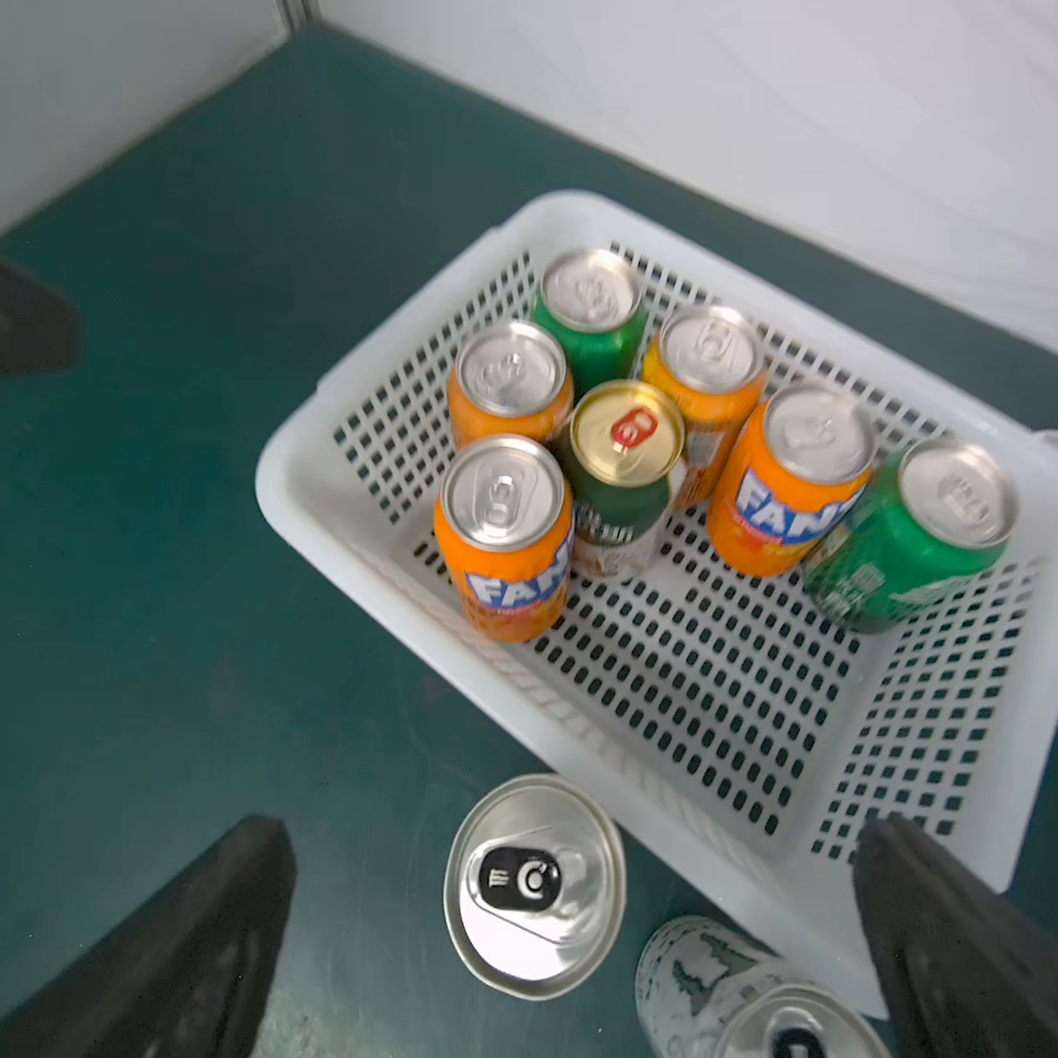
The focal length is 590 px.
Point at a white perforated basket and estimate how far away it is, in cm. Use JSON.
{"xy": [748, 729], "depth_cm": 34.1}
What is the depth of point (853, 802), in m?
0.293
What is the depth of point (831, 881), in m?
0.269
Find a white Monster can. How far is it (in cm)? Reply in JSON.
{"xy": [725, 1001], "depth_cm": 17.5}
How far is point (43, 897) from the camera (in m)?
0.291
